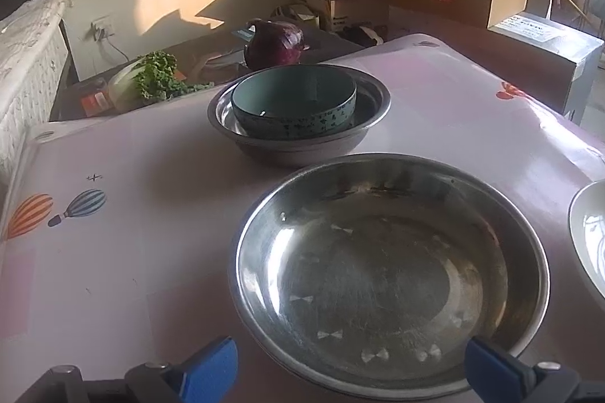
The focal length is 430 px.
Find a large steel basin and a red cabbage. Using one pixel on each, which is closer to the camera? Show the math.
Large steel basin: pixel (393, 270), depth ≈ 29.5 cm
Red cabbage: pixel (274, 42), depth ≈ 60.5 cm
Compare the depths: 29.5 < 60.5
Closer: large steel basin
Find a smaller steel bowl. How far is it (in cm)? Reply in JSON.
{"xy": [302, 131], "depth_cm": 34.5}
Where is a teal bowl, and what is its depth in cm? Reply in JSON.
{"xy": [293, 104], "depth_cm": 41.1}
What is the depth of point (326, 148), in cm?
35.1
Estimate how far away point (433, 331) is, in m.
0.258
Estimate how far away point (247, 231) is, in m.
0.271
